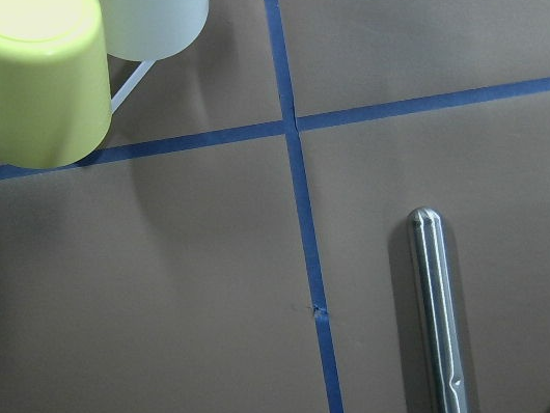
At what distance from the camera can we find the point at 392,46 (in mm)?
342

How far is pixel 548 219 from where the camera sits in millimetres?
344

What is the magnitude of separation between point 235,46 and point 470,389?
0.29 meters

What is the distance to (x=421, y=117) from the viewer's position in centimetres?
34.2

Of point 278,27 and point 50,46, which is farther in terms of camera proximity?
point 278,27

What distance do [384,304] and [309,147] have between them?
4.81 inches

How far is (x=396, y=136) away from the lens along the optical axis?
1.119ft

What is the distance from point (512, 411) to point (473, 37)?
265 millimetres

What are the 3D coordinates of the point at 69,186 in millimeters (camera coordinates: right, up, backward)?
(-144, 14, -335)

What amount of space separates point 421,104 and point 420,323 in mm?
153

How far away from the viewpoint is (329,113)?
1.116 ft

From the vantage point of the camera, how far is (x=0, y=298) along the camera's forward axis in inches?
13.09

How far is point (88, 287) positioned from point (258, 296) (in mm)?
119

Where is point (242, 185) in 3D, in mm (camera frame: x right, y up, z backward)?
(-23, 15, -338)

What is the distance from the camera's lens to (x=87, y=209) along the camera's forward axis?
1.098 ft

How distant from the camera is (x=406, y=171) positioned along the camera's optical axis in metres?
0.34

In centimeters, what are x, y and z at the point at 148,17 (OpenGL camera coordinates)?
(-5.9, 8.8, -22.6)

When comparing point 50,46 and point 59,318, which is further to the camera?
point 59,318

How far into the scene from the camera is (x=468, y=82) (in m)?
0.34

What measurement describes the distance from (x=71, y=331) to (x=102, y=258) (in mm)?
56

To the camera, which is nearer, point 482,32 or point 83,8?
point 83,8
